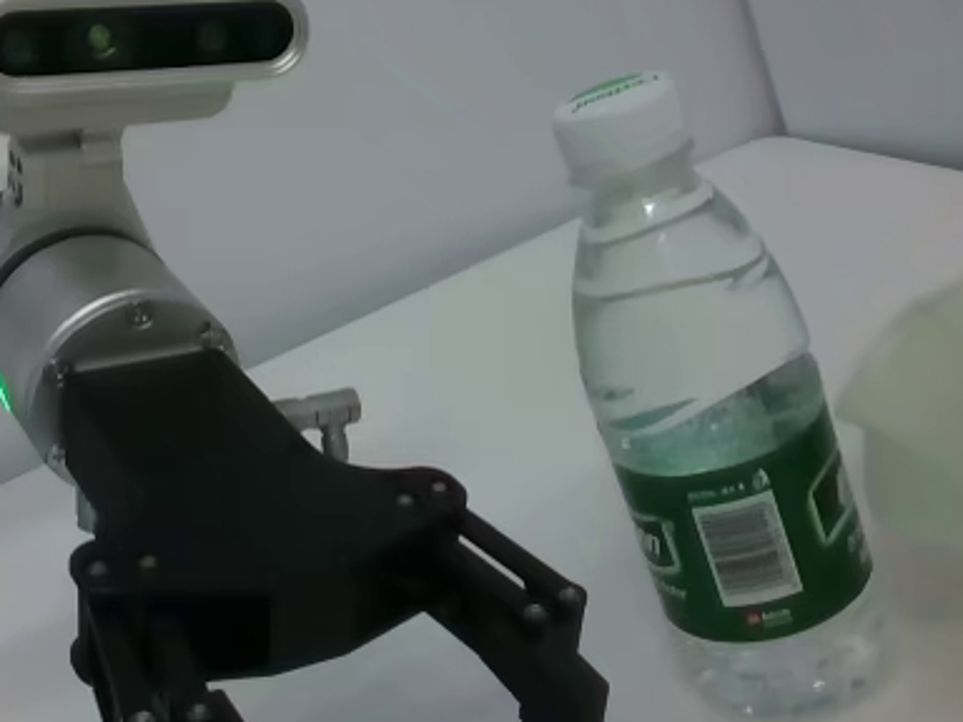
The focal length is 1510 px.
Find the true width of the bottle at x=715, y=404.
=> Roughly 5.8 cm.
